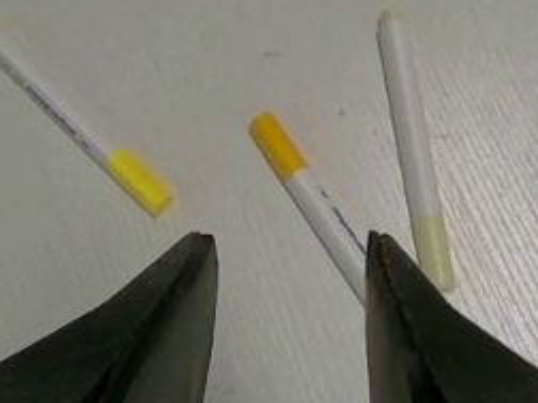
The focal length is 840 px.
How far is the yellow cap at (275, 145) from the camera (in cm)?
37.1
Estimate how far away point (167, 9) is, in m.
0.378
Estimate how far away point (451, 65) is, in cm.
36.4
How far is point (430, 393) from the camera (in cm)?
8.1
